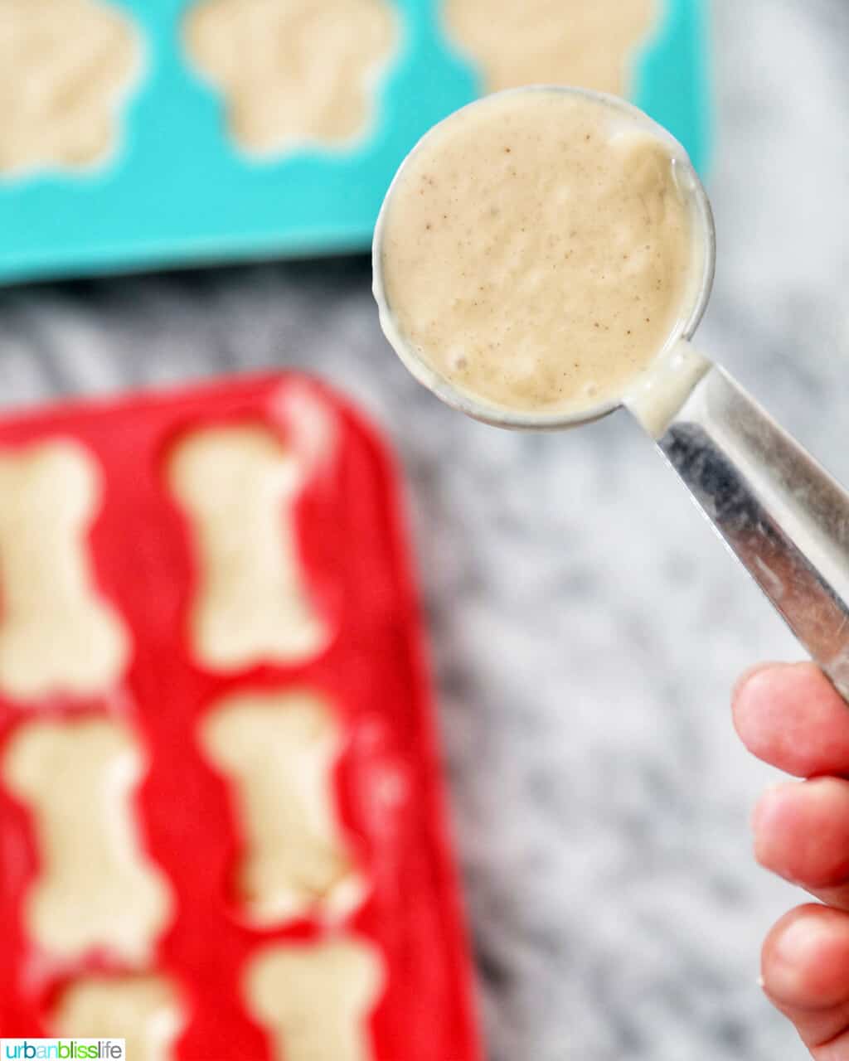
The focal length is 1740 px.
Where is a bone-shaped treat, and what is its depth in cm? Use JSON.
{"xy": [245, 549], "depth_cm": 33.9}
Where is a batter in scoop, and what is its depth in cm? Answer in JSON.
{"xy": [539, 252], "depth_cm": 23.8}
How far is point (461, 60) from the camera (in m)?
0.337
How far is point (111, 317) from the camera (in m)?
0.356
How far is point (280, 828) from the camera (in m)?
0.337
